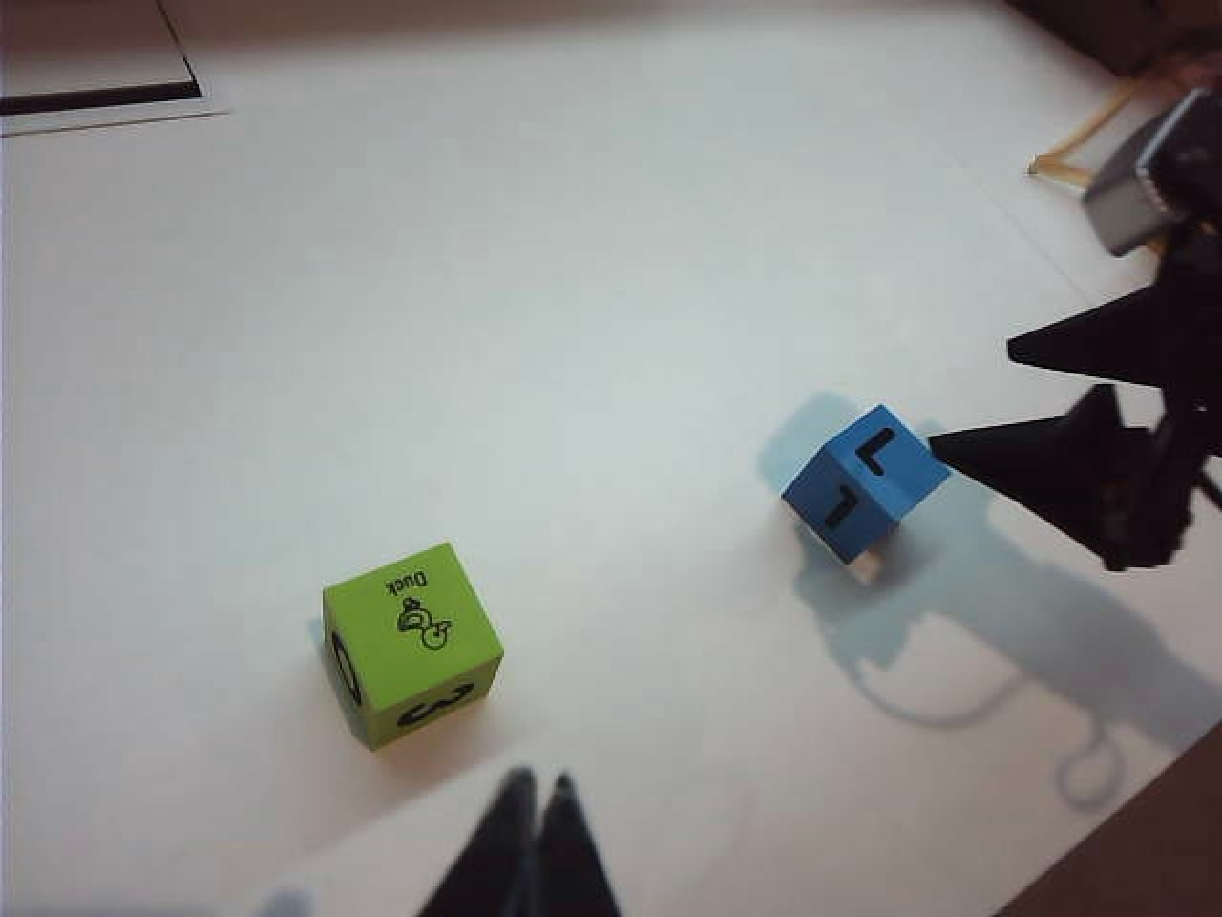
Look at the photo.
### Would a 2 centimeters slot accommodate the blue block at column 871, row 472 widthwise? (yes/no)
No.

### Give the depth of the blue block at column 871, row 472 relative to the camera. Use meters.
0.422

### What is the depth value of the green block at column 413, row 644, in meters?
0.320

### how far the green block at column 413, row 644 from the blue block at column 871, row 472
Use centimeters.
23.1

